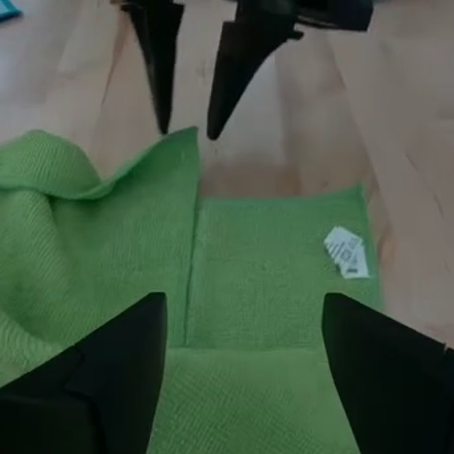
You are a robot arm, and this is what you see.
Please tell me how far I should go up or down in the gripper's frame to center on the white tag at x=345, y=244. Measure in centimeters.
2.5 centimeters down.
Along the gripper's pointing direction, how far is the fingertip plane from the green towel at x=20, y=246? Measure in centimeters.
11.9 centimeters.
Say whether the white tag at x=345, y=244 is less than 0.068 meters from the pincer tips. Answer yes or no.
No.
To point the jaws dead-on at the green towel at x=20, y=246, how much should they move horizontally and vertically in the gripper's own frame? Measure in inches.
4.5 inches to the left, 1.0 inches down.
